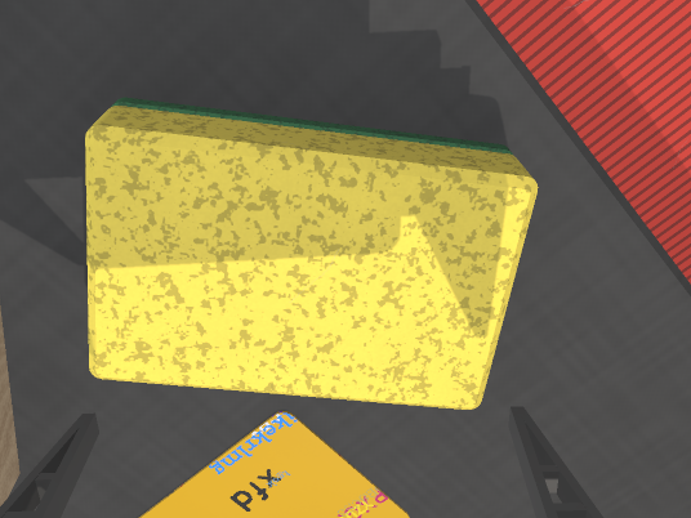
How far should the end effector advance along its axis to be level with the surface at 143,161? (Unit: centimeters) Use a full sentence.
The fingertips would draw level with the surface at 143,161 after a forward move of 1.6 centimeters.
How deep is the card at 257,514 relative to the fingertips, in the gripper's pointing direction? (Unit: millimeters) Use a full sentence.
The remaining forward travel before the fingers are even with the card at 257,514 is 40 millimeters.
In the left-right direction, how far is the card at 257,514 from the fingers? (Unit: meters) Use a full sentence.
The horizontal offset in the image from the tool tip to the card at 257,514 is 0.017 meters to the left.
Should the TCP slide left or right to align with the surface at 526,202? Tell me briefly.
Measured against the claw, the surface at 526,202 lies right.
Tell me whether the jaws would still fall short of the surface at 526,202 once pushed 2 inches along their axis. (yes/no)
No
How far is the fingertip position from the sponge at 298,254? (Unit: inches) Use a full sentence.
The separation between the fingertips and the sponge at 298,254 measures 1.3 inches.
